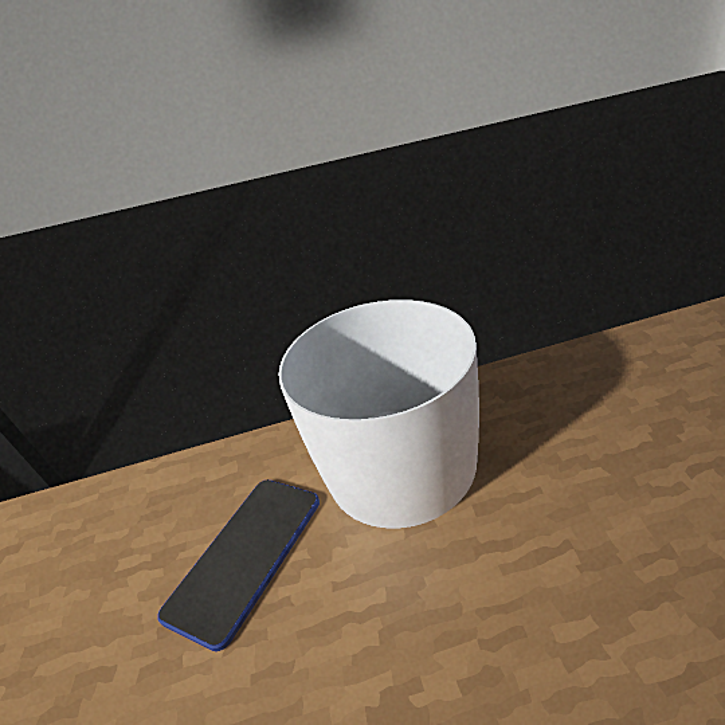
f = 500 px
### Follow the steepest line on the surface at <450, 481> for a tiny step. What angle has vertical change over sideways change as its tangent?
85 degrees

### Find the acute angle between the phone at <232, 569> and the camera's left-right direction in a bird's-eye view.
62 degrees

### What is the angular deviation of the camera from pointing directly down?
54 degrees

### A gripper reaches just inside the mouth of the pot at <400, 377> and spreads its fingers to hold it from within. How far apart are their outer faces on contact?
16.3 centimetres

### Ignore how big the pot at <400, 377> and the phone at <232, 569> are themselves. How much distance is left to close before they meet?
1.2 centimetres

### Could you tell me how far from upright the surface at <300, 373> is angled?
1 degree

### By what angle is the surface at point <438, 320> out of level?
90 degrees

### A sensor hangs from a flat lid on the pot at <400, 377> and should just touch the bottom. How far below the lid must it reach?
13.6 centimetres

